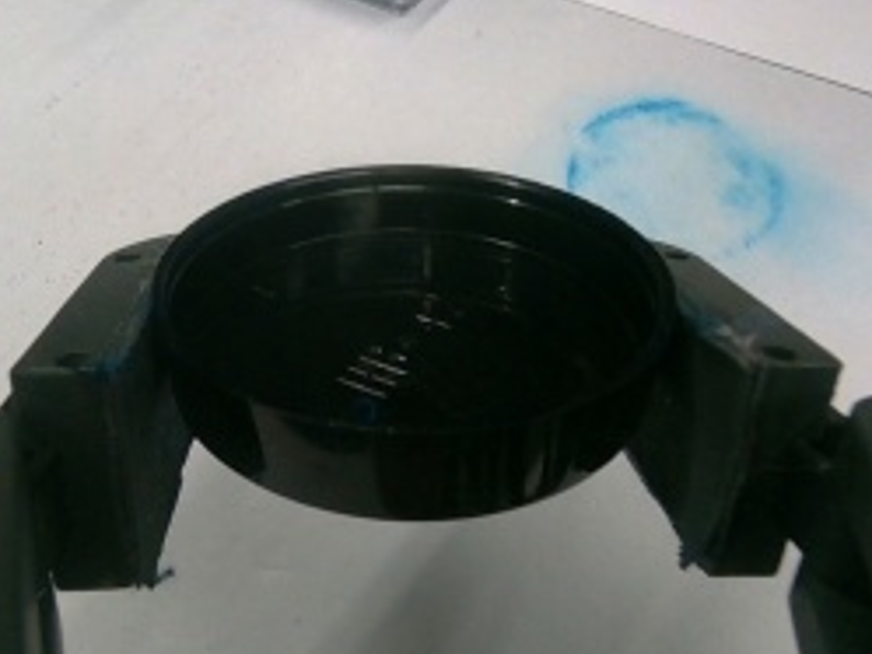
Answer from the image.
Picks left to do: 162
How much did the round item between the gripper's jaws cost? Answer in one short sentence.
I can't tell its price from the photo.
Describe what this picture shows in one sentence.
Two dark gripper jaws hold a shiny, round black cap or shallow dish above a pale surface with a blue ring-shaped stain.
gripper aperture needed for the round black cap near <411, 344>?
The real width of the round black cap near <411, 344> is roughly 5.6 centimeters.
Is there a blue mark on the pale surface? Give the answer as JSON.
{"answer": "yes"}
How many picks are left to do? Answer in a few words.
162 picks left
